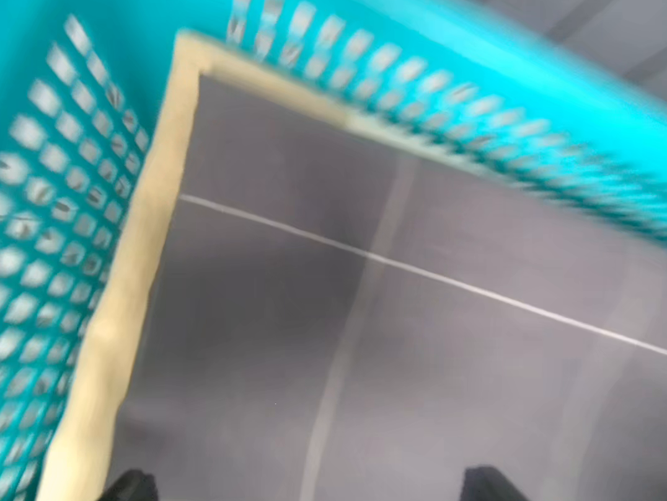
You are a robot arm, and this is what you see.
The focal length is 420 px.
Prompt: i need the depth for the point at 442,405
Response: 155 mm.

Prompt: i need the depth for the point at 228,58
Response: 150 mm.

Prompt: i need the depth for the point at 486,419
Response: 159 mm.

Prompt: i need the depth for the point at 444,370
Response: 157 mm.

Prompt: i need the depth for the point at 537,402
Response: 164 mm.

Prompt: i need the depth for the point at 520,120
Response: 172 mm.

